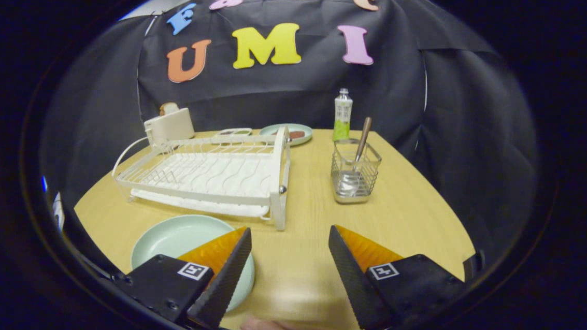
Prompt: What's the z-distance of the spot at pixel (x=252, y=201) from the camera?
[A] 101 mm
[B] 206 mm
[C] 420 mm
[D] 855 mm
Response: B

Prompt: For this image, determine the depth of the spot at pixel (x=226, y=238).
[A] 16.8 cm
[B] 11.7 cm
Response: B

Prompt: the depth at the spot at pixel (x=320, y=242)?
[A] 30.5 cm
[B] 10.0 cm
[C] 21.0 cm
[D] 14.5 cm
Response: C

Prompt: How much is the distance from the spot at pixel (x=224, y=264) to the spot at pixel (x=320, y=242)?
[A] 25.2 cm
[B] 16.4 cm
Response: B

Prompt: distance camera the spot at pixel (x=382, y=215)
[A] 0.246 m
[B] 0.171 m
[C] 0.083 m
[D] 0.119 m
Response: A

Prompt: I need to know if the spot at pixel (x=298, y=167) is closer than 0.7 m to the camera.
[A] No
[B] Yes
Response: B

